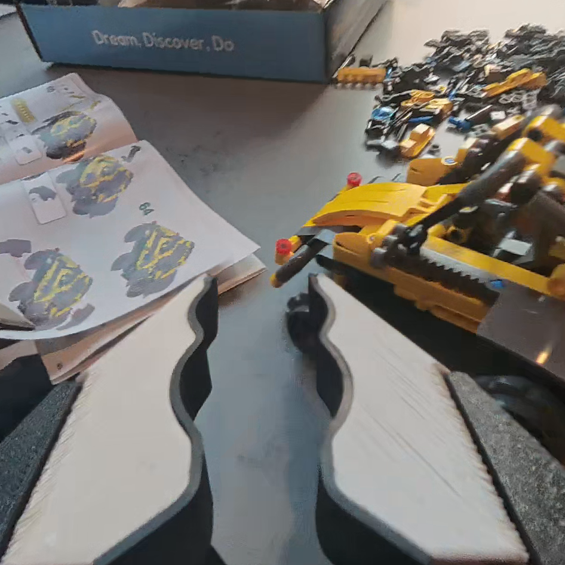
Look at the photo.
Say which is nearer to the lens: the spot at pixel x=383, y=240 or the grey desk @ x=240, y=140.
spot at pixel x=383, y=240
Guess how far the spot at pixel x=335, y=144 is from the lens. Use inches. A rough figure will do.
14
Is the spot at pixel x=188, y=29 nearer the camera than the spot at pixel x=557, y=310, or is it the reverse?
spot at pixel x=557, y=310
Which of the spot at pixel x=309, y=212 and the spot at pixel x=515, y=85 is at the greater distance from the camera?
spot at pixel x=515, y=85
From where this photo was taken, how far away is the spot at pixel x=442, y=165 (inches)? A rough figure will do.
9
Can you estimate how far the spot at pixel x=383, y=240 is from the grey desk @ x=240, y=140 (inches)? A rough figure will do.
9
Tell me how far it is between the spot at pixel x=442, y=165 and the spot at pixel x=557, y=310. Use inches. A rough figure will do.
4
